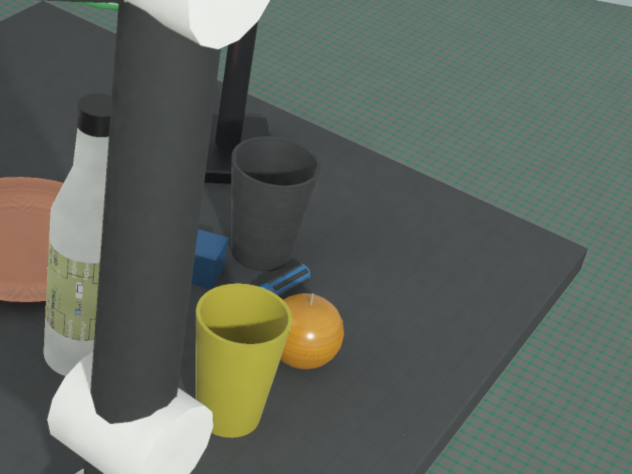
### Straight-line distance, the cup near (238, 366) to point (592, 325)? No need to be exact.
around 177 centimeters

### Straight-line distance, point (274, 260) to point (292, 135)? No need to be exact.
around 23 centimeters

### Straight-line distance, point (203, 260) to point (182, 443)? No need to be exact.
around 32 centimeters

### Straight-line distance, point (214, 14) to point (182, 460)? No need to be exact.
around 33 centimeters

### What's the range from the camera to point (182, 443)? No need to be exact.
around 83 centimeters

